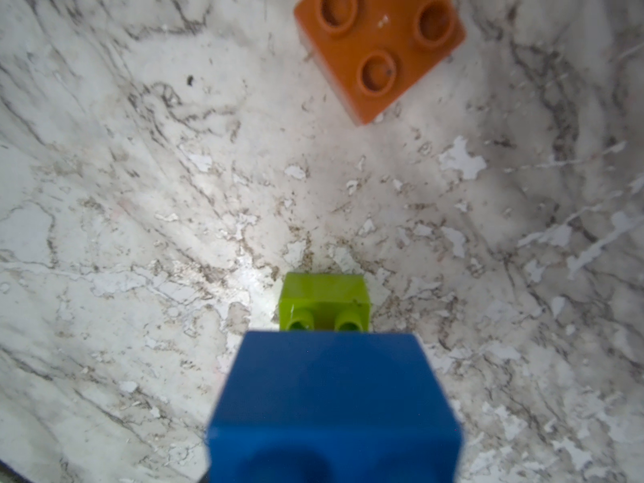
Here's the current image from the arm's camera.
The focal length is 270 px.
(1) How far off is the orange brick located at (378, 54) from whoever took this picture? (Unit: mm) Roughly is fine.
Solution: roughly 65 millimetres
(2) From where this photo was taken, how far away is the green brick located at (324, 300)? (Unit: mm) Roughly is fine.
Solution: roughly 93 millimetres
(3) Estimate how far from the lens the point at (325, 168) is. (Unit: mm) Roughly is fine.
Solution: roughly 97 millimetres
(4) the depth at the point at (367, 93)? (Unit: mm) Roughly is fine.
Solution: roughly 68 millimetres
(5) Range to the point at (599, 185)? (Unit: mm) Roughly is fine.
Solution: roughly 99 millimetres
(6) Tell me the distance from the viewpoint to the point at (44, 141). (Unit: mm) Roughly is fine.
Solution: roughly 94 millimetres
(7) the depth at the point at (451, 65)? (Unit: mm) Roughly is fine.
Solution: roughly 87 millimetres
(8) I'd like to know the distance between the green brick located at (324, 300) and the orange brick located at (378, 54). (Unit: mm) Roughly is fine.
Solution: roughly 68 millimetres
